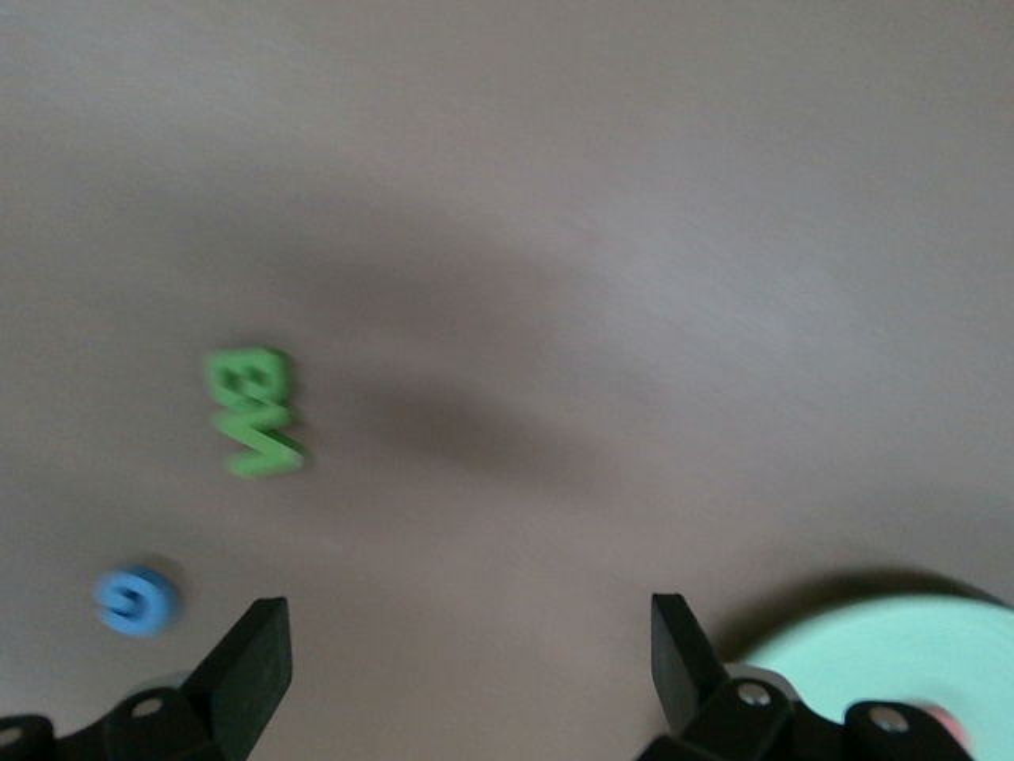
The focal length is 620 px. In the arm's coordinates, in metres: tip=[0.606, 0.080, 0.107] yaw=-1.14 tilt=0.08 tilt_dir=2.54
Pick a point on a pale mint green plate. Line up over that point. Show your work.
Pale mint green plate: pixel (905, 658)
Going straight down, the gripper lands at: (501, 477)
Offset right in the picture ≈ 0.180 m
Offset up in the picture ≈ -0.083 m
Picture right, in the arm's axes = (cos(yaw), sin(yaw)) = (cos(-1.14), sin(-1.14)) = (0.418, -0.909)
Picture up, in the arm's axes = (-sin(yaw), cos(yaw)) = (0.909, 0.418)
Move = offset right * picture right + offset up * picture up = 0.180 * (0.418, -0.909) + (-0.083) * (0.909, 0.418) = (0.000, -0.198) m
Target = tip + move = (0.606, 0.080) + (0.000, -0.198) = (0.606, -0.118) m
Distance to move = sqrt(0.000^2 + (-0.198)^2) = 0.198 m
Lined up before moving (within 0.02 m)? 0.198 >= 0.02, so no
